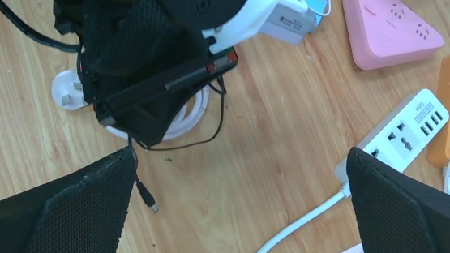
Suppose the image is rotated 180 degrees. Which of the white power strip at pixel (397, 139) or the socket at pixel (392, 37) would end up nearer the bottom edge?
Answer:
the socket
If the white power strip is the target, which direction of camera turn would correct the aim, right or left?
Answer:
right
